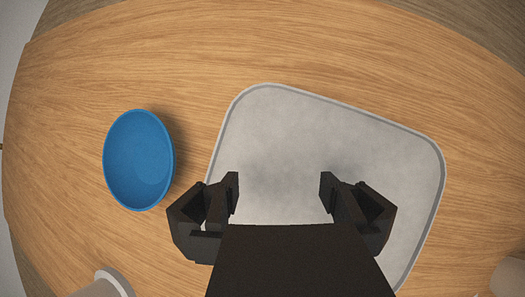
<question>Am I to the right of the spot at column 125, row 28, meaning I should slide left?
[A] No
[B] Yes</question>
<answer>[B] Yes</answer>
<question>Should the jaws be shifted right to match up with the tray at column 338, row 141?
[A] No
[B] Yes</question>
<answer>[B] Yes</answer>
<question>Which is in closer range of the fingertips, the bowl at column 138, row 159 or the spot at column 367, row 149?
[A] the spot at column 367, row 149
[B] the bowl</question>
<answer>[A] the spot at column 367, row 149</answer>
